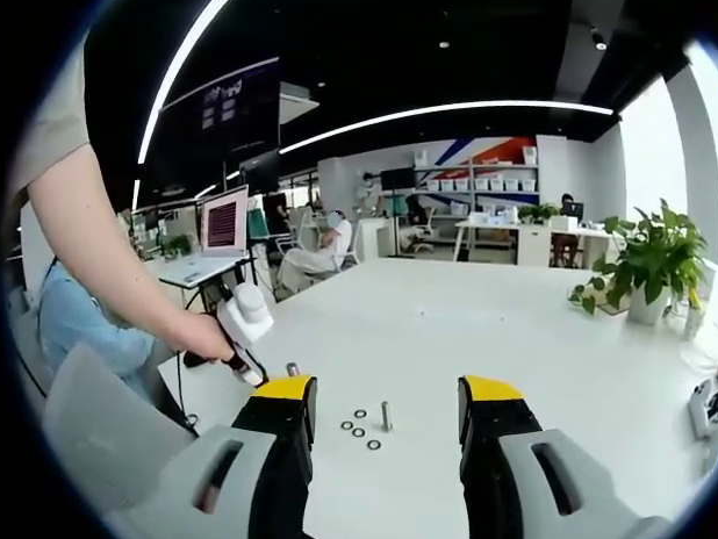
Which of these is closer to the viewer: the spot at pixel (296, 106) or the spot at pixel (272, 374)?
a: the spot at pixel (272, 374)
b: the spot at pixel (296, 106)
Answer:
a: the spot at pixel (272, 374)
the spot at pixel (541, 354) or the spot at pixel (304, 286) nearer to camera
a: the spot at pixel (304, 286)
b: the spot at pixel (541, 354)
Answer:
b: the spot at pixel (541, 354)
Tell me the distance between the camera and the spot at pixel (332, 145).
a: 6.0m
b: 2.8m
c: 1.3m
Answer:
a: 6.0m
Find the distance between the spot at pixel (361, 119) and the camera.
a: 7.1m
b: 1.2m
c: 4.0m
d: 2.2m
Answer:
c: 4.0m
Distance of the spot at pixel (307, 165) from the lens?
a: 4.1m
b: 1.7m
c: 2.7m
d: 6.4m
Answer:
d: 6.4m
